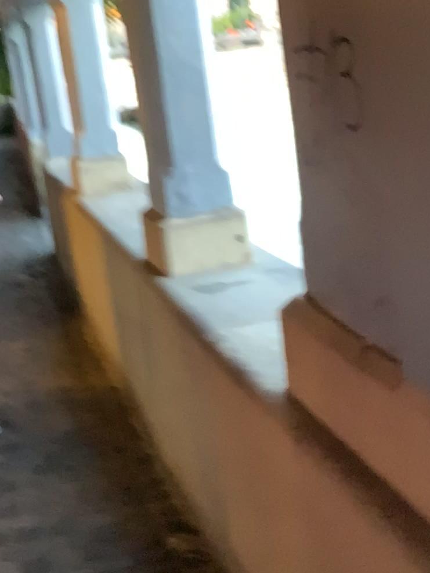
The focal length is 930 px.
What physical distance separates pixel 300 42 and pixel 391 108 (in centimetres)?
36

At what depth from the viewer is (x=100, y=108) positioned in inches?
178

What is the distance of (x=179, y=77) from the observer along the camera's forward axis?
9.11 ft

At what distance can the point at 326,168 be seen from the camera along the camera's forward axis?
1523mm

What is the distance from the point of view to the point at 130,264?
326 cm

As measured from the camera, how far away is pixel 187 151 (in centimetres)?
284

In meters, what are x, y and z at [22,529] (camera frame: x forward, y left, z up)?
(2.83, 0.59, -0.74)

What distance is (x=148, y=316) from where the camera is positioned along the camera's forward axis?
3.01m

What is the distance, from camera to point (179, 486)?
2.85 metres

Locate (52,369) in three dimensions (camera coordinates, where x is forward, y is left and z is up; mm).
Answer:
(4300, 753, -383)

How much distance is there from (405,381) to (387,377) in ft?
0.11

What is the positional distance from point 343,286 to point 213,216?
136cm

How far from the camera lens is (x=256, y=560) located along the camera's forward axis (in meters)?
2.06

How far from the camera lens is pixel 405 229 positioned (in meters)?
1.25

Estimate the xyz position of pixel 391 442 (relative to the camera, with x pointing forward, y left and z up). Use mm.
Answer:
(1391, -256, -226)
